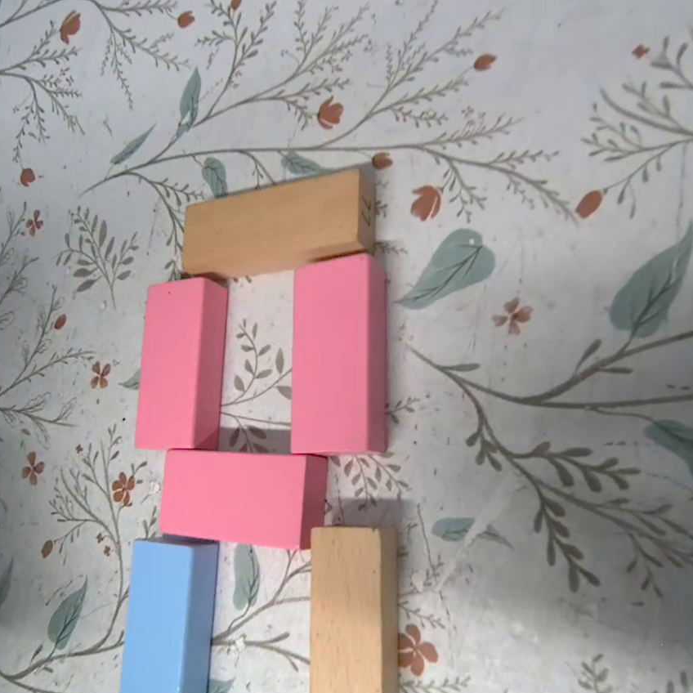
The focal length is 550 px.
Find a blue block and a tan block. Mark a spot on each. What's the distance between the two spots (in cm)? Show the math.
Blue block: pixel (166, 627), depth ≈ 19.5 cm
Tan block: pixel (354, 659), depth ≈ 16.6 cm
Offset in the image plane ≈ 6.8 cm
Depth offset = 19.5 − 16.6 = 2.9 cm
Distance = √(offset in the image plane² + depth offset²) = √(6.8² + 2.9²) = 7.4 cm
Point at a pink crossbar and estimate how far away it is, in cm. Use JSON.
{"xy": [243, 500], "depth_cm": 18.8}
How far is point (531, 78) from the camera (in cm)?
17.8
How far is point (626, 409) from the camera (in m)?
0.155
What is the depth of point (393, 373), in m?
0.187
